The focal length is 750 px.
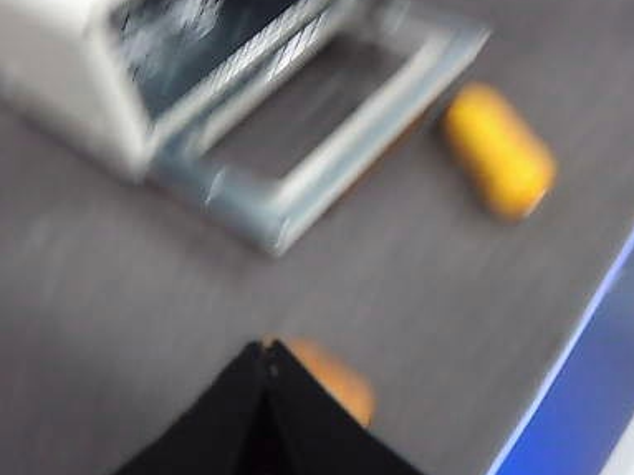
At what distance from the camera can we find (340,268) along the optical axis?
599 mm

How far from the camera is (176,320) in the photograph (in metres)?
0.583

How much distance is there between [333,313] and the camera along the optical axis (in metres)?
0.577

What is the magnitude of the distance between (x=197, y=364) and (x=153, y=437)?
0.061m

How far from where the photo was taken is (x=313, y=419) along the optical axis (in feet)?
0.328

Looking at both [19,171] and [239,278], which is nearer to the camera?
[239,278]

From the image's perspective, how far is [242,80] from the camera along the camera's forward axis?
69.0 cm

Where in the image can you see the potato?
[330, 381]

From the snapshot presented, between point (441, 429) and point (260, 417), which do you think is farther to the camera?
point (441, 429)

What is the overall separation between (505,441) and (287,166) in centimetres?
28.9

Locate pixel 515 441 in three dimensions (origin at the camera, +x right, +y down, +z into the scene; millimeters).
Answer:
(132, 136, 520)

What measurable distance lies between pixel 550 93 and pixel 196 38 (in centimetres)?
32.1

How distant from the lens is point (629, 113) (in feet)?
2.204

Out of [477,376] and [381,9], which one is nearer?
[477,376]

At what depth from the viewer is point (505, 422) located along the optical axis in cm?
52.3

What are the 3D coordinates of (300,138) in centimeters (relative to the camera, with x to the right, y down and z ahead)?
(-1.5, -9.0, 67.9)

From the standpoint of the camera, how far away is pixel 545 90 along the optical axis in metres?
0.694

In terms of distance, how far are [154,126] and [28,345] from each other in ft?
0.669
